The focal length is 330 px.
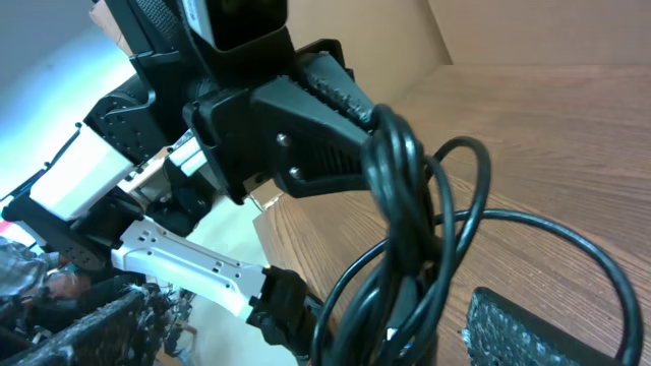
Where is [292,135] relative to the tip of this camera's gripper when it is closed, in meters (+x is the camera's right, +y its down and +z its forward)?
(-0.015, -0.057, 0.066)

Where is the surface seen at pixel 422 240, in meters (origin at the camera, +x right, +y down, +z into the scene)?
(0.032, 0.019, 0.105)

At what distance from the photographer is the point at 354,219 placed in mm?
744

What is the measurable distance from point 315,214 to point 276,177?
663mm

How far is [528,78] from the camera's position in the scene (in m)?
0.765

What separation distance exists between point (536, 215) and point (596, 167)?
11.9 centimetres

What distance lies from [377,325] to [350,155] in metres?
0.069

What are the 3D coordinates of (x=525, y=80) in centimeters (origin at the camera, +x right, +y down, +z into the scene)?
(47.3, -23.5, 76.3)

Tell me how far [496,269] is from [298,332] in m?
0.298

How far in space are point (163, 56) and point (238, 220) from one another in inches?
108.12

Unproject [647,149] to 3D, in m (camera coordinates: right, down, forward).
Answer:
(0.471, -0.045, 0.475)

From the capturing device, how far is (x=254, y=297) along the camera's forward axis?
0.439 metres

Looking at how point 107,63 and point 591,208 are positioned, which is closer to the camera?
point 591,208

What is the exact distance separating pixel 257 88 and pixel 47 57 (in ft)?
9.575

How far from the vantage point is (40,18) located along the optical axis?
7.109ft

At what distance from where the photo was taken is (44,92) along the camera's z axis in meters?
2.317

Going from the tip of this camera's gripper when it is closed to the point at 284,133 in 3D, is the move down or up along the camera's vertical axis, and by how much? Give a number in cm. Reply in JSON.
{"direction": "up", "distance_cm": 5.8}

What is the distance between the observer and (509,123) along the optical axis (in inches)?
27.10

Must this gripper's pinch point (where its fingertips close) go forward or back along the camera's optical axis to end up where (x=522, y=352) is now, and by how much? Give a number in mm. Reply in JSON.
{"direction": "back", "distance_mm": 22}

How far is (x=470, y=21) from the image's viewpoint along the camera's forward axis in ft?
2.874

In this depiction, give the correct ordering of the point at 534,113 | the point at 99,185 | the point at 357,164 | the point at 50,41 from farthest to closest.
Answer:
the point at 50,41
the point at 534,113
the point at 99,185
the point at 357,164

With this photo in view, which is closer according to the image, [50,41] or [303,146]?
[303,146]

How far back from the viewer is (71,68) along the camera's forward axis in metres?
2.318

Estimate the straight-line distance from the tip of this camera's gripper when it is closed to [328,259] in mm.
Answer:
609

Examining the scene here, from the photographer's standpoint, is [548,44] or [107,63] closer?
[548,44]

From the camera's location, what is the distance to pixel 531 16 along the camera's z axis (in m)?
0.725

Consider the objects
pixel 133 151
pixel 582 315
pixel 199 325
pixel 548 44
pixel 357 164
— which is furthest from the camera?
pixel 199 325
